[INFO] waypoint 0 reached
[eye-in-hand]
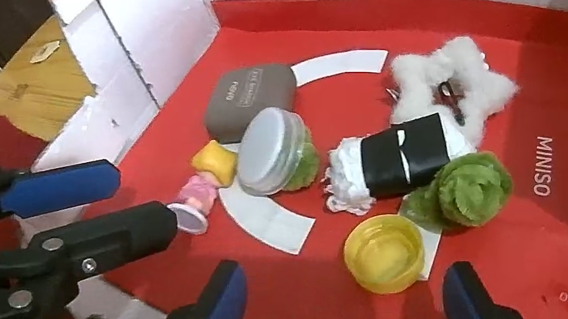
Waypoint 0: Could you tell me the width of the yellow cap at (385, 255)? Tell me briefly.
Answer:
I'd estimate 0.031 m.
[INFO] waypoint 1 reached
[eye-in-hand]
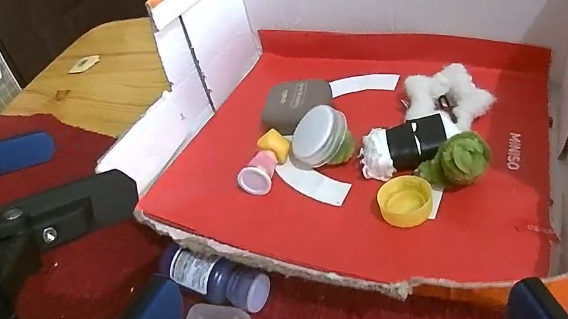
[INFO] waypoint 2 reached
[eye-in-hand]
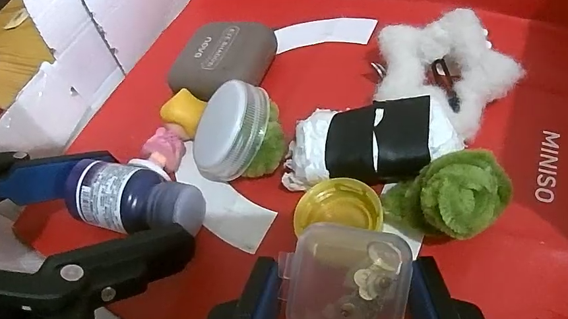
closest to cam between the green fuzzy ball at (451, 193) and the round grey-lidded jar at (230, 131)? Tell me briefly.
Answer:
Looks like the green fuzzy ball.
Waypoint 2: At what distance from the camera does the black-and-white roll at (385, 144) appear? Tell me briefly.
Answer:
0.139 m.
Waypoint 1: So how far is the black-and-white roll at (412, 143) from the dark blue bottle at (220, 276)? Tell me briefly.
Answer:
My estimate is 0.131 m.
